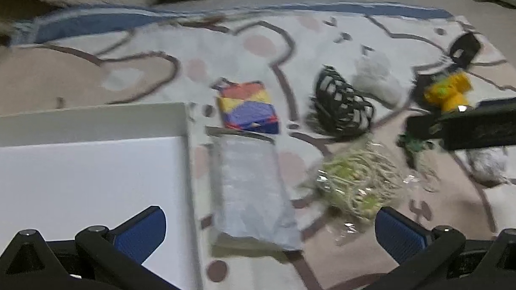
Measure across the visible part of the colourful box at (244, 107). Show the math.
Real size ≈ 7.0 cm
Opposite edges: (218, 107), (274, 107)
Size in pixels = 274 - 218 = 56 px
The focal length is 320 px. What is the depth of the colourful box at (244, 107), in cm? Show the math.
Depth = focal length * real size / size in pixels = 320 * 7.0 / 56 = 40.0 cm
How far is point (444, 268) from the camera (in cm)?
7.3
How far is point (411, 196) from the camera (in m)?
0.313
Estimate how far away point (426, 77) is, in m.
0.413
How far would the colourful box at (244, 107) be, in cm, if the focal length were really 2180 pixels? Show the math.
Depth = focal length * real size / size in pixels = 2180 * 7.0 / 56 = 272.5 cm
